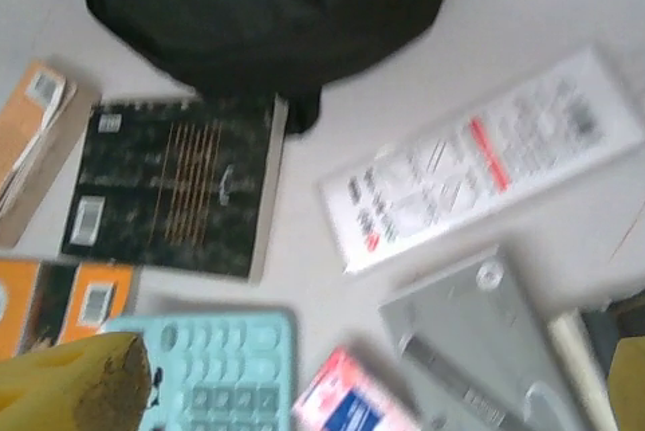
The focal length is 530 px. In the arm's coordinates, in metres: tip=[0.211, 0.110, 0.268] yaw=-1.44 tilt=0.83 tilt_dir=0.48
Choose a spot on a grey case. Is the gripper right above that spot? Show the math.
Grey case: pixel (482, 364)
Spot straight below the gripper: (517, 341)
Gap right in the image: about -0.020 m
Gap up in the image: about -0.013 m
Image right, in the arm's axes = (cos(yaw), sin(yaw)) = (cos(-1.44), sin(-1.44)) = (0.130, -0.991)
Image up, in the arm's axes = (-sin(yaw), cos(yaw)) = (0.991, 0.130)
Move = gap right * image right + gap up * image up = -0.020 * (0.130, -0.991) + (-0.013) * (0.991, 0.130) = (-0.015, 0.018) m
New position = tip + move = (0.211, 0.110) + (-0.015, 0.018) = (0.196, 0.128) m
Length of the move = sqrt((-0.015)^2 + 0.018^2) = 0.023 m
Lined up (within 0.02 m)? 0.023 >= 0.02, so no
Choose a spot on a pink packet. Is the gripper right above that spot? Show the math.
Pink packet: pixel (354, 414)
Spot straight below the gripper: (517, 341)
Gap right in the image: about -0.101 m
Gap up in the image: about -0.044 m
Image right, in the arm's axes = (cos(yaw), sin(yaw)) = (cos(-1.44), sin(-1.44)) = (0.130, -0.991)
Image up, in the arm's axes = (-sin(yaw), cos(yaw)) = (0.991, 0.130)
Move = gap right * image right + gap up * image up = -0.101 * (0.130, -0.991) + (-0.044) * (0.991, 0.130) = (-0.057, 0.094) m
New position = tip + move = (0.211, 0.110) + (-0.057, 0.094) = (0.154, 0.204) m
Length of the move = sqrt((-0.057)^2 + 0.094^2) = 0.110 m
Lined up (within 0.02 m)? 0.110 >= 0.02, so no
